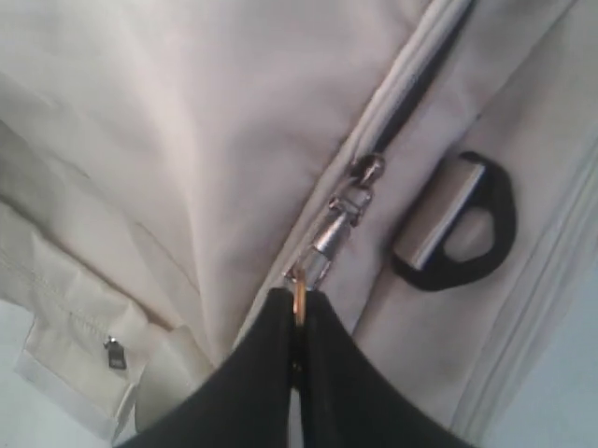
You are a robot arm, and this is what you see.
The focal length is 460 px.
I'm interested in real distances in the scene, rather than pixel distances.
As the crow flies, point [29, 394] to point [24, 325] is 0.058 metres.
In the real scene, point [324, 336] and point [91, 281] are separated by 0.230 metres, point to point.
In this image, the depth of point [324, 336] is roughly 0.092 metres.
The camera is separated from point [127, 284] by 0.274 metres.
